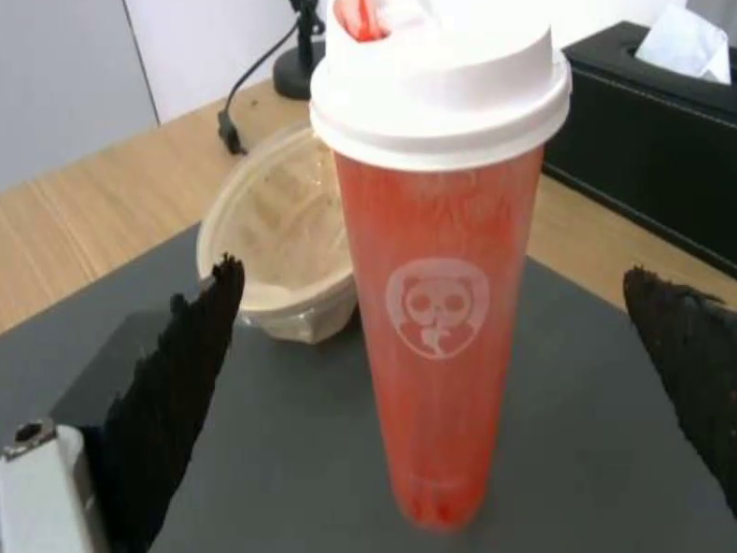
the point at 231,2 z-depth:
98.3 centimeters
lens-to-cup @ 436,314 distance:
15.5 centimeters
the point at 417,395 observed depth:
18.0 centimeters
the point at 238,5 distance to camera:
99.0 centimeters
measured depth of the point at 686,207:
35.7 centimeters
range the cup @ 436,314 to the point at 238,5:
99.5 centimeters
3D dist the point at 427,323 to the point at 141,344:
9.5 centimeters
